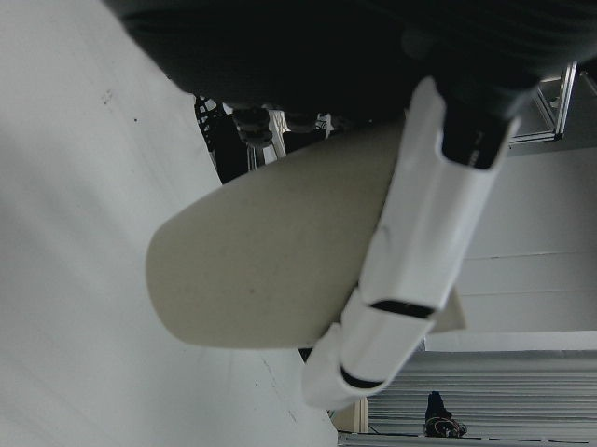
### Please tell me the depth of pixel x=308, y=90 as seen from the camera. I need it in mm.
91 millimeters

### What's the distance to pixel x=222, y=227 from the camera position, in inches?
4.9 inches

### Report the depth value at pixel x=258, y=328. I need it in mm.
122 millimeters

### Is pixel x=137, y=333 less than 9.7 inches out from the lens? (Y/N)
N

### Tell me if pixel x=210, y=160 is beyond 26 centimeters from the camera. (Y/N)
Y

